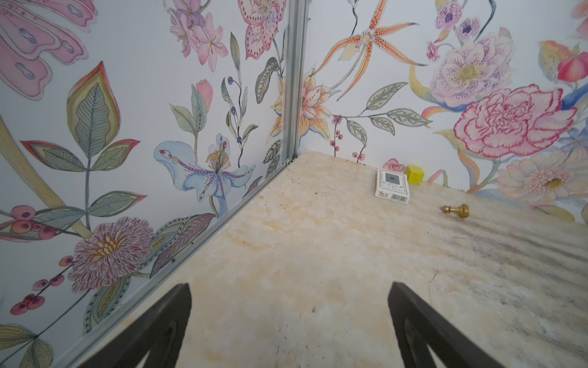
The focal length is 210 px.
From the camera's point of view, how much farther is the surface at (x=413, y=87) than the surface at (x=50, y=43)?
A: 15.3 in B: 22.7 in C: 7.0 in D: 10.4 in

D

Which sits in front relative to the camera, the surface at (x=50, y=39) or the surface at (x=508, y=111)?
A: the surface at (x=508, y=111) B: the surface at (x=50, y=39)

B

what depth is the surface at (x=362, y=348) at
A: 23.8 in B: 14.0 in C: 4.8 in D: 8.2 in

D

